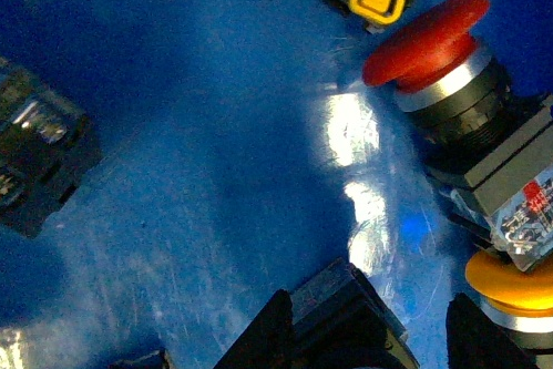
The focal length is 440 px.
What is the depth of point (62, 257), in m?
0.129
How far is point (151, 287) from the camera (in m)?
0.136
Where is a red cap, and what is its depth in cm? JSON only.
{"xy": [429, 47], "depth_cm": 10.7}
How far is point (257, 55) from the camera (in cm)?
13.1
